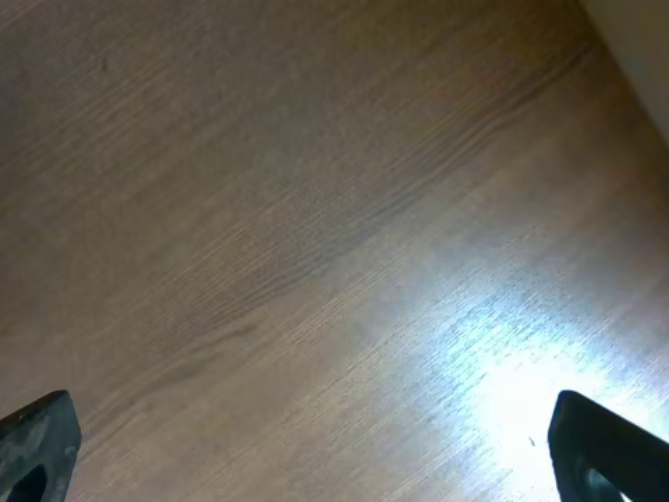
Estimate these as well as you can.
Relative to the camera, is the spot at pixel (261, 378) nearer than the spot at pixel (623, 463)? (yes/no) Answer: No
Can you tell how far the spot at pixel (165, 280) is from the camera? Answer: 33 cm
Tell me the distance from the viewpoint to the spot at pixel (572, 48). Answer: 38 cm
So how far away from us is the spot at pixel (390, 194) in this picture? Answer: 36 cm
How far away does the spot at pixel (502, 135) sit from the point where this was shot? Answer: 37 cm
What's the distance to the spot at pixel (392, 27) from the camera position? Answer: 35 cm
